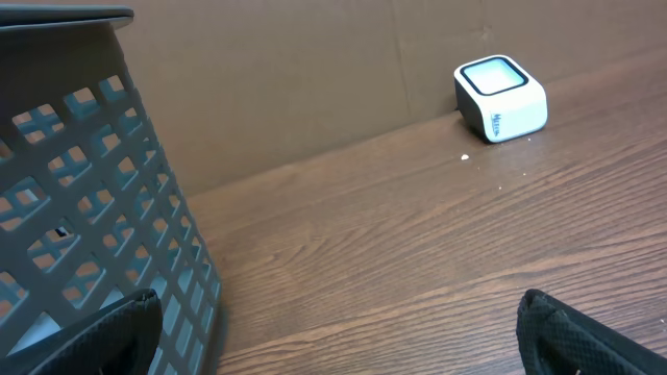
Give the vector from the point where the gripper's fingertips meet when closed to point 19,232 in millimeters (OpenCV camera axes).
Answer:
(-127, -16, 40)

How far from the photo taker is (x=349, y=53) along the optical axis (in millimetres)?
566

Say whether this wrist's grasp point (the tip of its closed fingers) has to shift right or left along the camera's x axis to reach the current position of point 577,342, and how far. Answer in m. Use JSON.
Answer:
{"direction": "right", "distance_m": 0.050}

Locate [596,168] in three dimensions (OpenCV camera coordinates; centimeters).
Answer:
(29.2, -2.3, 37.4)

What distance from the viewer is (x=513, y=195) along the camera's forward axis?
375 millimetres

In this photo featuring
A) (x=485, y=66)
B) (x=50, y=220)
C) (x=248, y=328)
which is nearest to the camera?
(x=50, y=220)

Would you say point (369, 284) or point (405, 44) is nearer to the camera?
point (369, 284)

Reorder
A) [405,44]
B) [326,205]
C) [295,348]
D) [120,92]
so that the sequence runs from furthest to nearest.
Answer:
1. [405,44]
2. [326,205]
3. [295,348]
4. [120,92]

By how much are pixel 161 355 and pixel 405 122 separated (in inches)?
21.07

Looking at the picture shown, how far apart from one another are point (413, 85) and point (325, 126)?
171 millimetres

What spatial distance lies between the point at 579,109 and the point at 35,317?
2.031 feet

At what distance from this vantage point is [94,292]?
16.6cm

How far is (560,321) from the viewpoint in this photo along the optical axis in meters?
0.074

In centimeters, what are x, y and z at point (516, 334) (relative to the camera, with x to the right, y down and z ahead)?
(4.7, 3.8, 8.7)

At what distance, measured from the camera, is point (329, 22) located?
54.1 centimetres

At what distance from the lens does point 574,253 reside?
0.945 feet

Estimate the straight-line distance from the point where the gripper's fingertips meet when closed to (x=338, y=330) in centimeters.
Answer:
21.7

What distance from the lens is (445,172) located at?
0.455m

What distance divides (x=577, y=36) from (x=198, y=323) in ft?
2.348

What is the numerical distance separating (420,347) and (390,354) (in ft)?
0.078

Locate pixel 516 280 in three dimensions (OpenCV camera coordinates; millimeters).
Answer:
(152, 77, 283)

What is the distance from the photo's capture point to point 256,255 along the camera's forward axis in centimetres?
41.8

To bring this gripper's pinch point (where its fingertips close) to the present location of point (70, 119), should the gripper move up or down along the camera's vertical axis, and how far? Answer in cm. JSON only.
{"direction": "up", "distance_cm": 7.0}

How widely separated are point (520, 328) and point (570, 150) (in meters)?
0.416

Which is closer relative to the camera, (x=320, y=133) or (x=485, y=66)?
(x=485, y=66)

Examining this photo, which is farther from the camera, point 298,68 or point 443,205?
point 298,68

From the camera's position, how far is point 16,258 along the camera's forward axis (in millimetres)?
133
